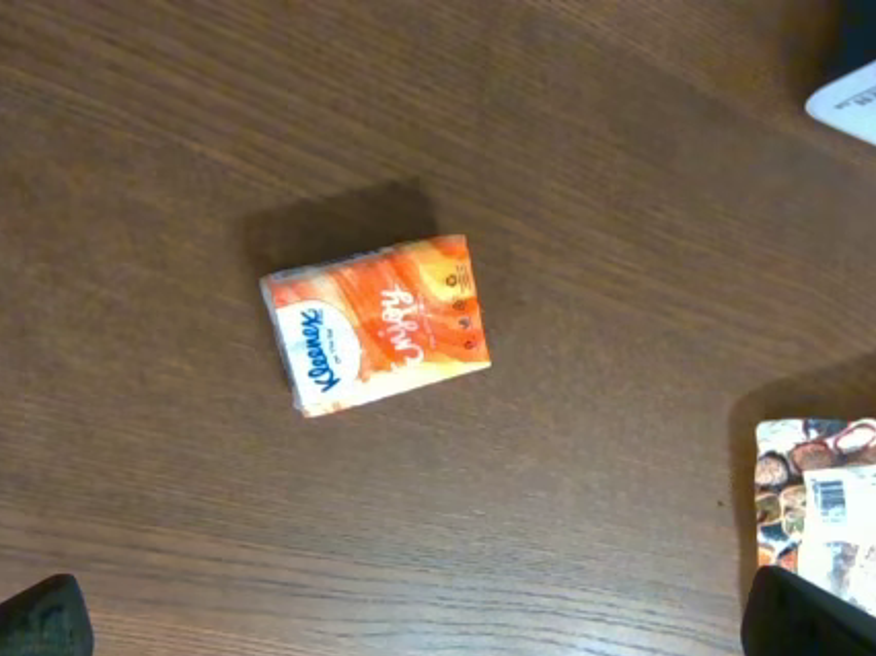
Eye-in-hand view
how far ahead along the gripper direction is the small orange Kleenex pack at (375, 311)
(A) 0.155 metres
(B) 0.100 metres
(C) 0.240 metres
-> A
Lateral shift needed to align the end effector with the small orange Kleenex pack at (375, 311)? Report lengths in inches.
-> 0.6 inches to the left
